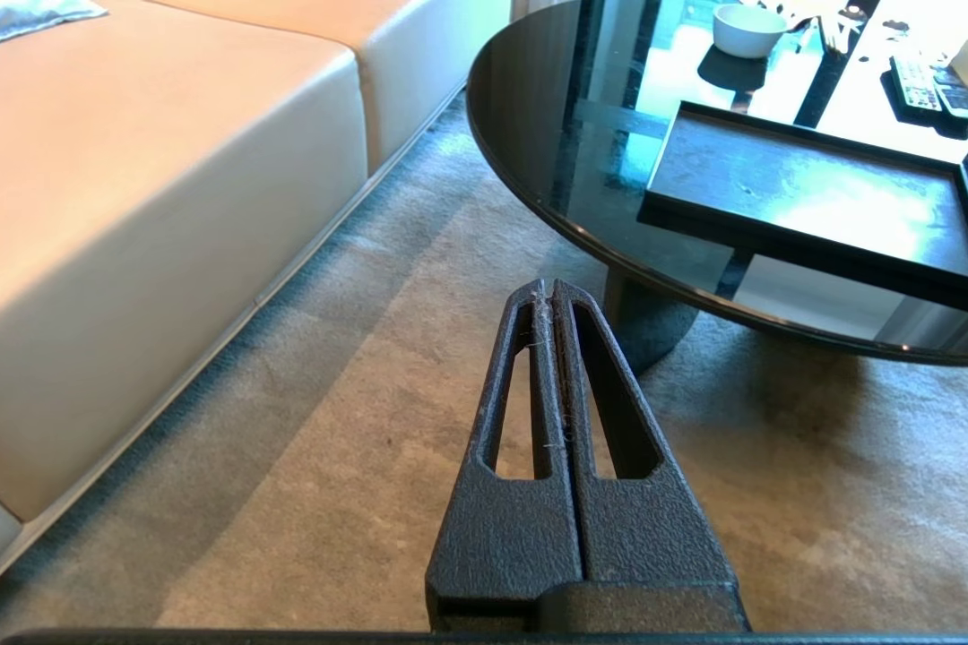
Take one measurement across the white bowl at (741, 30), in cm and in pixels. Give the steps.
Real size ~ 10.4 cm
Endpoints: (713, 26), (780, 36)
Size in pixels = sqrt((780 - 713)**2 + (36 - 26)**2) = 68 px
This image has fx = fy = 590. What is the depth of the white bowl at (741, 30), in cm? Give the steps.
Depth = focal length * real size / size in pixels = 590 * 10.4 / 68 = 90.2 cm
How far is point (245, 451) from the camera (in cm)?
90.4
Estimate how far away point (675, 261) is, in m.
0.591
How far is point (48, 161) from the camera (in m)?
0.665
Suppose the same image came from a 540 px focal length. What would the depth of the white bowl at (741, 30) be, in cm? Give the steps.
Depth = focal length * real size / size in pixels = 540 * 10.4 / 68 = 82.6 cm
